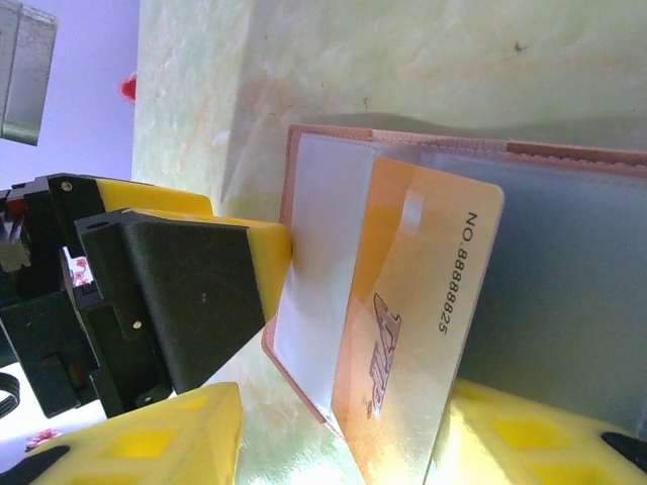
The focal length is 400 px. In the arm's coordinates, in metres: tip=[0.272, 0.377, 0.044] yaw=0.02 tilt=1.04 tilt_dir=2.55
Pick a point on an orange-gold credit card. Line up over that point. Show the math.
Orange-gold credit card: at (430, 224)
Going straight down, the gripper lands at: (376, 386)
Error right in the picture ~ 0.023 m
Error up in the picture ~ 0.039 m
Picture right, in the arm's axes = (cos(yaw), sin(yaw)) = (cos(0.02), sin(0.02)) = (1.000, 0.020)
Picture up, in the arm's axes = (-sin(yaw), cos(yaw)) = (-0.020, 1.000)
Move = error right * picture right + error up * picture up = 0.023 * (1.000, 0.020) + 0.039 * (-0.020, 1.000) = (0.022, 0.039) m
Goal = tip + move = (0.272, 0.377) + (0.022, 0.039) = (0.294, 0.416) m
Length of the move = sqrt(0.022**2 + 0.039**2) = 0.045 m
Lined up before moving (within 0.02 m)? 0.045 >= 0.02, so no
